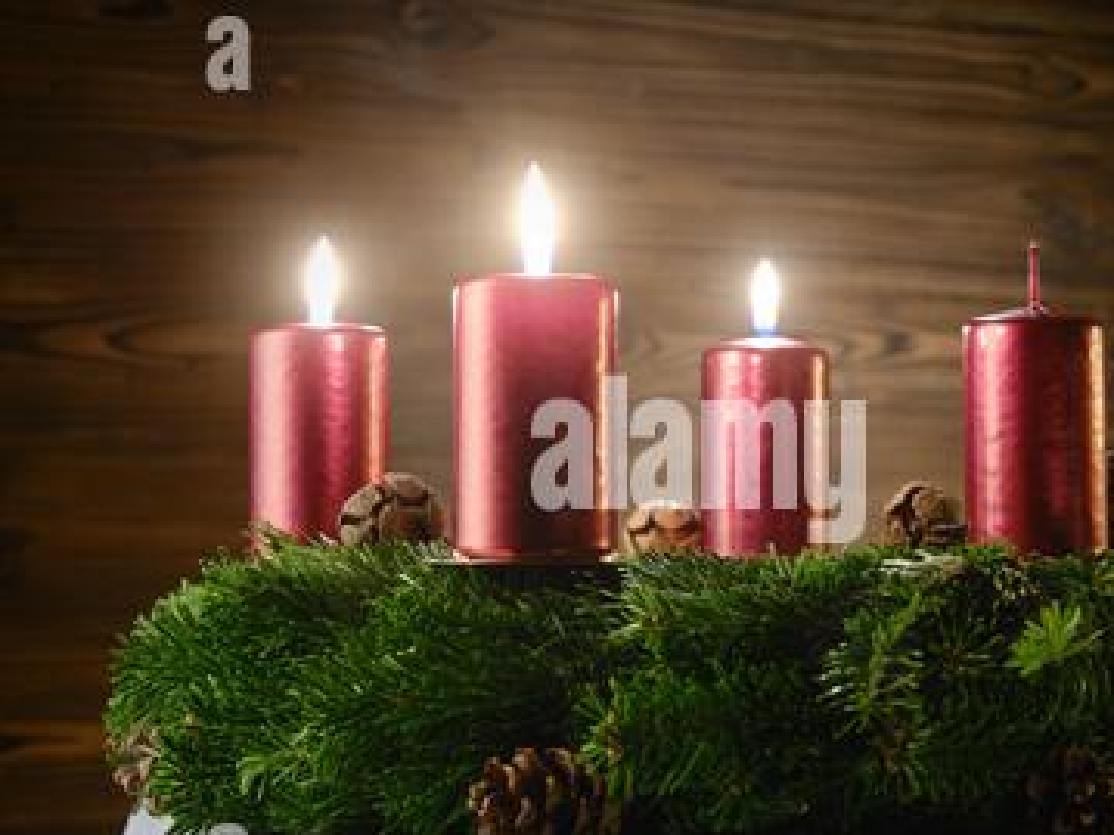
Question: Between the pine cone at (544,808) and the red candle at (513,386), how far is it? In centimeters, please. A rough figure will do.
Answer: Roughly 13 cm.

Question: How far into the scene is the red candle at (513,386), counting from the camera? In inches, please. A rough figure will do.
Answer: It's 30 in away.

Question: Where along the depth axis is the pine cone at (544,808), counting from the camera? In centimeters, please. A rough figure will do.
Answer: 71 cm.

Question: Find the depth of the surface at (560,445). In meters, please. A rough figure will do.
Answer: I'd say 0.76 m.

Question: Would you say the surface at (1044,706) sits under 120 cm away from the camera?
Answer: yes

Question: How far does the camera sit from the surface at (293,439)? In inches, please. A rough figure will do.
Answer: It's about 37 in away.

